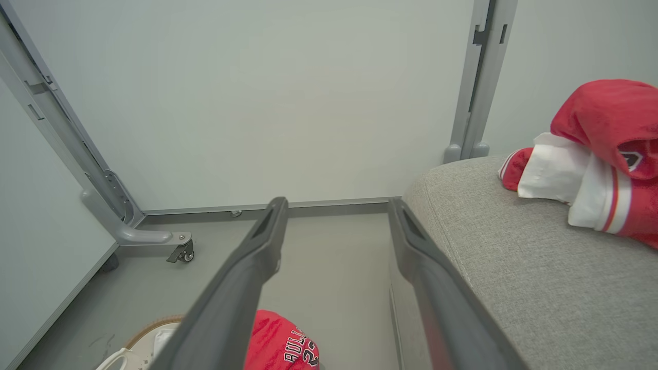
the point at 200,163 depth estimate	70 cm
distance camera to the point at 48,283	52 cm
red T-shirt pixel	277,340
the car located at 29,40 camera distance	not in this picture
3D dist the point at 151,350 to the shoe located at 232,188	not visible
